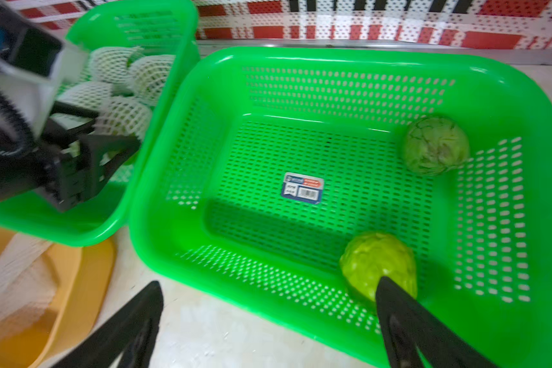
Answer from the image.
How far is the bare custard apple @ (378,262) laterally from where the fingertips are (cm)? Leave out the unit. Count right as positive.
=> +10.2
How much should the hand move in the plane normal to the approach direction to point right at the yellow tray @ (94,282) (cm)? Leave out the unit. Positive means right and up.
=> -23.7, -17.1
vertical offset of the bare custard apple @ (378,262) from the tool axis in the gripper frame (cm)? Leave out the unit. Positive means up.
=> -7.0
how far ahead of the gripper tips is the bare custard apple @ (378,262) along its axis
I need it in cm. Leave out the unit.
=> 8.0
